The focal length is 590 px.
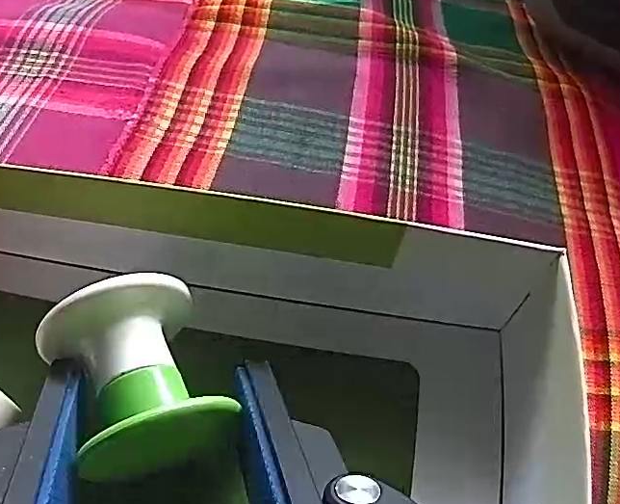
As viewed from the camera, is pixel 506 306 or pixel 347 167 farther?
pixel 347 167

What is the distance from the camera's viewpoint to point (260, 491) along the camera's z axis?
90 mm

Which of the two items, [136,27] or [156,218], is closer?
[156,218]

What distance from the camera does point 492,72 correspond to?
22.4cm

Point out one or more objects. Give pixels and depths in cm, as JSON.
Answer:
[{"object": "box", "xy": [360, 433], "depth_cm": 13.0}]

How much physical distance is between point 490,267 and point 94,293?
0.276 ft

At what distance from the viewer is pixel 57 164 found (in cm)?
16.6

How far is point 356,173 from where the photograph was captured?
0.591 feet

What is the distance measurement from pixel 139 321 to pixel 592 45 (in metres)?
0.22

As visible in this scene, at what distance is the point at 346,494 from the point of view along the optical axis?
0.08 metres

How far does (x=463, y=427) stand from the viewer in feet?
0.44

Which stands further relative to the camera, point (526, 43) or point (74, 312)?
point (526, 43)

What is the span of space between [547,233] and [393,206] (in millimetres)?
52

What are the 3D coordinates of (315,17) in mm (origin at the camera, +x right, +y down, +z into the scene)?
(6, -93, 227)

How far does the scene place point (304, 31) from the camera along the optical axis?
0.727 feet

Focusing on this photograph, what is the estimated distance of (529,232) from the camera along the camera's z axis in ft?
0.58

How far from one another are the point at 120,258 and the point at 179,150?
0.172 feet

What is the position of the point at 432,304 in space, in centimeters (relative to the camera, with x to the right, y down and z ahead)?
(3.0, 1.2, 13.9)
